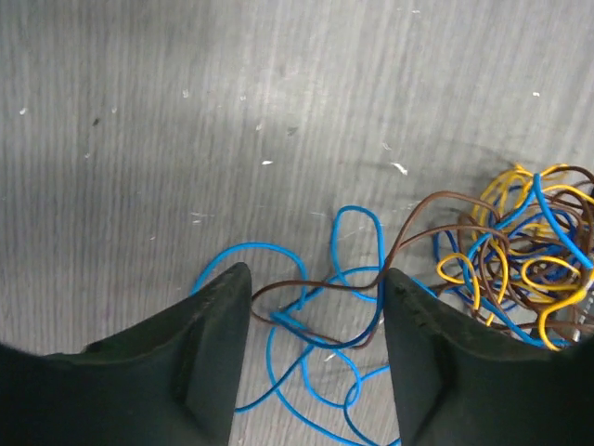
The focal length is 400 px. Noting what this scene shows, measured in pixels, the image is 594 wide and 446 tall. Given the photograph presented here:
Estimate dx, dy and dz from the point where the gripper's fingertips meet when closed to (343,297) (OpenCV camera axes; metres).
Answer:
(0.015, 0.016, 0.034)

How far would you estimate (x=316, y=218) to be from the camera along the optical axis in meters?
0.166

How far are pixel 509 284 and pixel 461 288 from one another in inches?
1.21

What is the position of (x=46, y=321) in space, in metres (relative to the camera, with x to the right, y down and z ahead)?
(-0.092, 0.037, 0.153)

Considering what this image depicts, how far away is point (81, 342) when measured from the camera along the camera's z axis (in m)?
0.159

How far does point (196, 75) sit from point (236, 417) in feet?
0.498

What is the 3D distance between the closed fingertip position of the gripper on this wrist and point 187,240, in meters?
0.050

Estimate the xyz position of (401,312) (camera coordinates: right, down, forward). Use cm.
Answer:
(3.0, 2.5, 11.2)

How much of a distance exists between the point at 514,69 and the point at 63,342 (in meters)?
0.214

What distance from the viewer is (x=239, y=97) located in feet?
0.468

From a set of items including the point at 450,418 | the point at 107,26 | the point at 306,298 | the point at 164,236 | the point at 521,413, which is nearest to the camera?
the point at 521,413

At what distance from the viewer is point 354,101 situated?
0.503 ft

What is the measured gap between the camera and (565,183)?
0.194 meters

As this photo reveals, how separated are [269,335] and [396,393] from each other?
0.073 metres

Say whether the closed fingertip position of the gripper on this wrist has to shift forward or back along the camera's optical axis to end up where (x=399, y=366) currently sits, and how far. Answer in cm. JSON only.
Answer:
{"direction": "back", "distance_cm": 3.4}

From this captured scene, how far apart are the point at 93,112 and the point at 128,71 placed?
0.018m

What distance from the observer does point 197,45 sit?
134 millimetres

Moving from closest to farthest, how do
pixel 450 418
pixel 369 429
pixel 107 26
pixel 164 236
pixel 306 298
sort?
pixel 450 418
pixel 107 26
pixel 164 236
pixel 306 298
pixel 369 429

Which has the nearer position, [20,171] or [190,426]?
[190,426]

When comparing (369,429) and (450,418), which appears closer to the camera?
(450,418)

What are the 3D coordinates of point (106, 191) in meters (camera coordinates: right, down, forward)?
(-0.066, -0.011, 0.143)

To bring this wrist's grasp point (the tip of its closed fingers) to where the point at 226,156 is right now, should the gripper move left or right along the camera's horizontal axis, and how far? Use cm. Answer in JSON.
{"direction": "left", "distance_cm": 3.2}

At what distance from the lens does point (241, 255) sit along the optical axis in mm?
164

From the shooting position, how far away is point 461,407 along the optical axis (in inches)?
2.55

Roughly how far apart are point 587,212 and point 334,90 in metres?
0.126

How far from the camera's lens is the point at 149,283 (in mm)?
158
